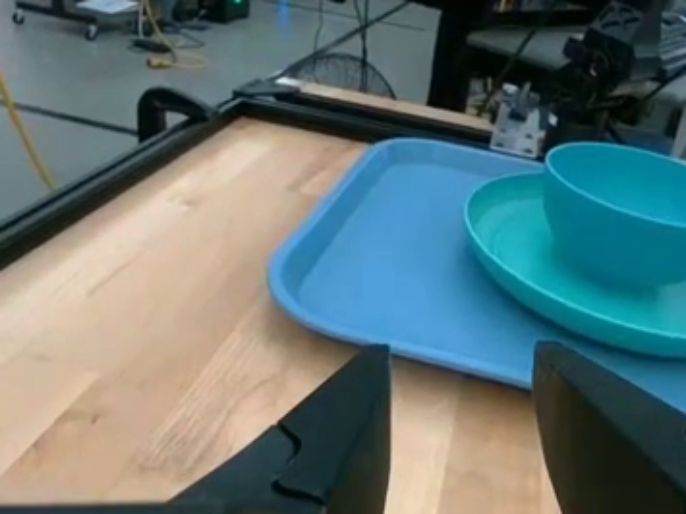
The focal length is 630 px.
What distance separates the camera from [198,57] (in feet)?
13.118

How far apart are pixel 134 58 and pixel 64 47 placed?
1.432ft

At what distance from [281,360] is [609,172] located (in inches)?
12.58

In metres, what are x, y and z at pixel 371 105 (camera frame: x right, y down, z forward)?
(0.037, -0.188, 0.775)

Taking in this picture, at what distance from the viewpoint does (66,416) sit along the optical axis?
1.070ft

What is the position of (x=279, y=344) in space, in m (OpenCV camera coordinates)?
(-0.038, 0.054, 0.390)

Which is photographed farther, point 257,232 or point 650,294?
point 257,232

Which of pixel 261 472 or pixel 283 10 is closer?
pixel 261 472

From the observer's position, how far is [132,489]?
29.3cm

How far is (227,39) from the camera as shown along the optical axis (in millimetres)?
4469

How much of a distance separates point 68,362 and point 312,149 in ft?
1.252

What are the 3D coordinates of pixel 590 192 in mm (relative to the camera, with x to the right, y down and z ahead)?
(209, -55, 512)

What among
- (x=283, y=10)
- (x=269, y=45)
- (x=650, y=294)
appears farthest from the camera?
(x=283, y=10)

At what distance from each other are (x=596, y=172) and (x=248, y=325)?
31.1 centimetres

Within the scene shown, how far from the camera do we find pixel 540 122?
0.672 meters

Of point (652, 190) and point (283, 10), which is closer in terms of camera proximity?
point (652, 190)

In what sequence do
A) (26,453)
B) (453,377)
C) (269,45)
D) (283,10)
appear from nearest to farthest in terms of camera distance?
(26,453) < (453,377) < (269,45) < (283,10)

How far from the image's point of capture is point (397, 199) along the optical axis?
57.2cm

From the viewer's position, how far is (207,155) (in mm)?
634

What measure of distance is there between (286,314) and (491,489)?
15.6cm

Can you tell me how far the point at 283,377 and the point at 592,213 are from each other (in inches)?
9.23

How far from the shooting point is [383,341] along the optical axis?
0.369 metres

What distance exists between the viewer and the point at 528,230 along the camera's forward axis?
0.520 meters
